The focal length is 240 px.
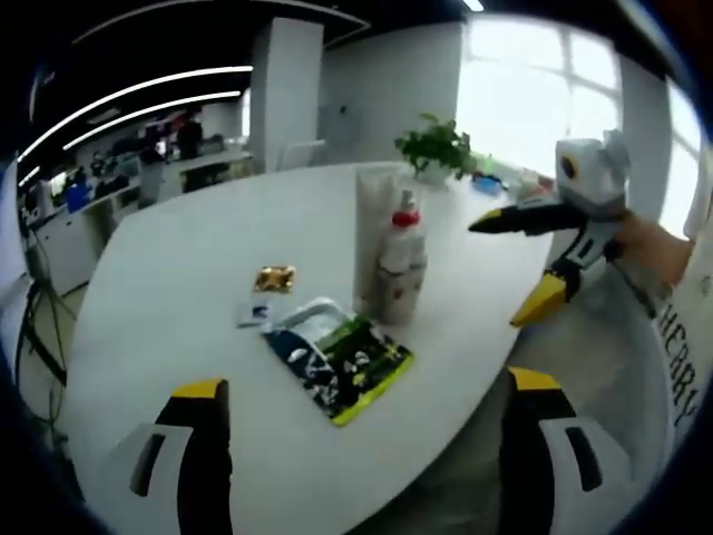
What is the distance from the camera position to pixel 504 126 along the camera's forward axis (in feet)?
5.59

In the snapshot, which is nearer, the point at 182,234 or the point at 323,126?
the point at 182,234

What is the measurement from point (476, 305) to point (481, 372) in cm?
12.6

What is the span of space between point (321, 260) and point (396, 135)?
106.88 inches

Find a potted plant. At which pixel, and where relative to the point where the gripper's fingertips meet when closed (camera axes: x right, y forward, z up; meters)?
[437, 146], offset (0.329, 0.771, 0.569)

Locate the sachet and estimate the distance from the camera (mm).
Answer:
(341, 362), 242 mm

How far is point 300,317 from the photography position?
0.972ft

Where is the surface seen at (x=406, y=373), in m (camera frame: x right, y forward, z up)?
(0.048, 0.236, -0.117)

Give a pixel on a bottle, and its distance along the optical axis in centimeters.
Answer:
(401, 268), 25.4 centimeters

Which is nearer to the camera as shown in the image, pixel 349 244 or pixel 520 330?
pixel 520 330

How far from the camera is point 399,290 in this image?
271 millimetres

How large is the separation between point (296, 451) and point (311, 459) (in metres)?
0.01

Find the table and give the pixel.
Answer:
[167, 300]

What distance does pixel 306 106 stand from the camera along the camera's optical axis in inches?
97.90

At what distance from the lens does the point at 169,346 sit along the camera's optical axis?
0.22 metres

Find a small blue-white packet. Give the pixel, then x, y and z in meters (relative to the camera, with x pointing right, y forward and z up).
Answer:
(254, 312), at (-0.146, 0.296, -0.063)

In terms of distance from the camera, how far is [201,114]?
2.67 meters

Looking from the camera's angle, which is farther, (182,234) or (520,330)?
(182,234)

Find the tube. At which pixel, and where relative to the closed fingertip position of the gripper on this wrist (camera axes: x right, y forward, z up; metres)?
(373,223), offset (0.015, 0.116, 0.095)

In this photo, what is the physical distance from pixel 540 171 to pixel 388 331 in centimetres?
235.2

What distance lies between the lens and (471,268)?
43.1cm

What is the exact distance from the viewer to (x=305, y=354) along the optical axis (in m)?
0.25

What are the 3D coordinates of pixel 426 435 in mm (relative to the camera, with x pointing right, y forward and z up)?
(61, 175, -159)
